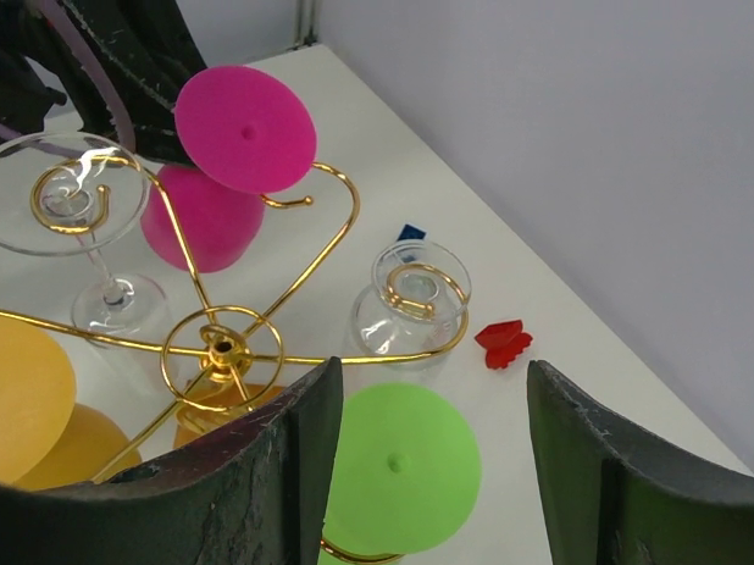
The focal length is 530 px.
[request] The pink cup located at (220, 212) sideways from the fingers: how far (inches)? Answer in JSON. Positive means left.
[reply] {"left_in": 5.8}
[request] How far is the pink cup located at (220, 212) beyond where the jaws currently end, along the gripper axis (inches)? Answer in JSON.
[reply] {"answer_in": 7.5}
